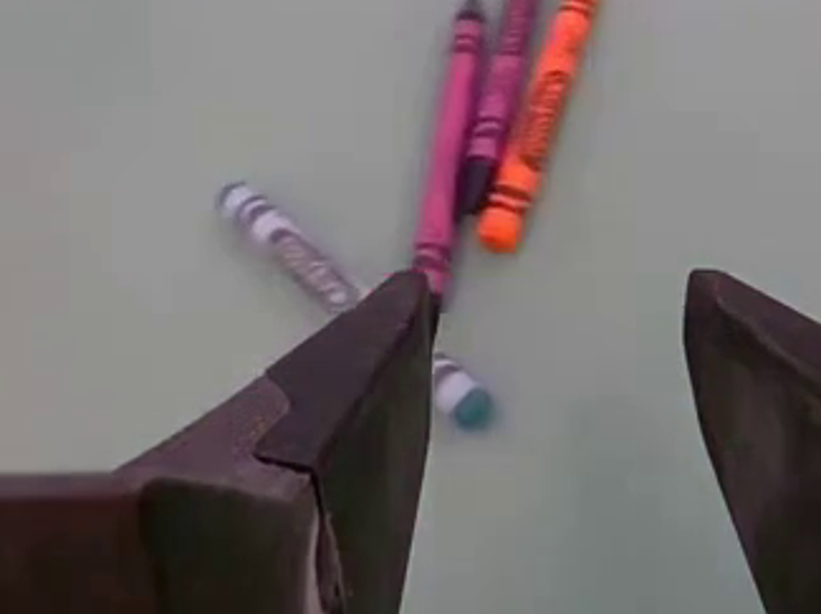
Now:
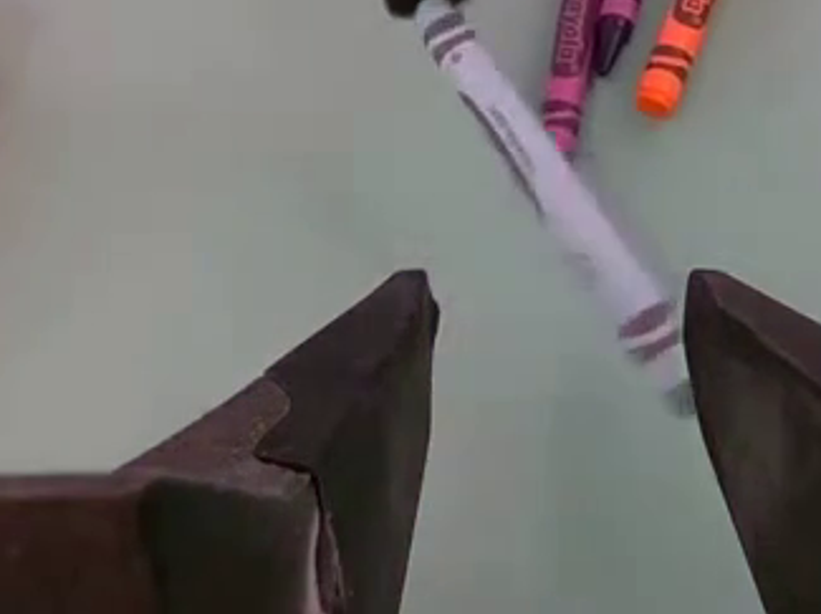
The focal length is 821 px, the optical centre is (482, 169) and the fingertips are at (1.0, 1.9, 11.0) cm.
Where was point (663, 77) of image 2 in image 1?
[503, 216]
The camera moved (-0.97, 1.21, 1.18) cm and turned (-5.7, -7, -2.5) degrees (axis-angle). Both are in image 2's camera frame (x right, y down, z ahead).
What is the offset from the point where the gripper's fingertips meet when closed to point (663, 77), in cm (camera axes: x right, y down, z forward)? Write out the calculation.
Same point in image 1: (503, 216)
Lens distortion: small
With the camera's turn undone = (503, 216) rotated by (5.7, 7, 2.5) degrees = (604, 137)
Disparity in y = 137 − 77 = 60 px
Pixels from centre = 137 − 169 = -32 px
Depth = (focal length × move down − pixels from centre × move ahead) ÷ disparity = (821 × 1.21 − (-32) × 1.18) ÷ 60 = (993.41 − (-37.76)) ÷ 60 = 1031.17 ÷ 60 = 17.2 cm
Right of the camera = (x − centre x) × depth ÷ focal length = (663 − 482) × 17.2 ÷ 821 = 3.8 cm
Down from the camera = (y − centre y) × depth ÷ focal length = (77 − 169) × 17.2 ÷ 821 = -1.9 cm
Offset = (right, down, depth) − fingertips = (3.8, -1.9, 17.2) − (1.0, 1.9, 11.0) = (2.8, -3.8, 6.2) cm
Would the fingertips close on that exact spot? no
